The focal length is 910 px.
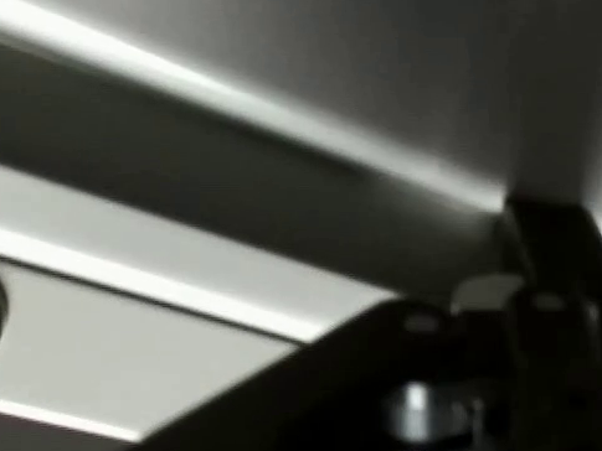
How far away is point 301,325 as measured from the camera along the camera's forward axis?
0.522ft

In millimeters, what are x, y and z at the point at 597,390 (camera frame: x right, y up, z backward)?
(32, -18, -97)

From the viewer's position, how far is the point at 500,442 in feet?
0.407

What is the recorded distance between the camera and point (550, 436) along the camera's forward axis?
0.090 m

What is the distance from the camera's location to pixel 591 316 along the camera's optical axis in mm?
124

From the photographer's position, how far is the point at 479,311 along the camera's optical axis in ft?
0.433

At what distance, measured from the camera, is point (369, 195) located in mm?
164

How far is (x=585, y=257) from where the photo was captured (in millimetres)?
141

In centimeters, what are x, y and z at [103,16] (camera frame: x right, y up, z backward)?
(-3.2, 3.4, -14.8)

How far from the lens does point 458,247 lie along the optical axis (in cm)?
16.8

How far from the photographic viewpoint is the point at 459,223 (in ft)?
0.549

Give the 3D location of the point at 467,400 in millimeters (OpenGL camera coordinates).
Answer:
(22, -23, -122)
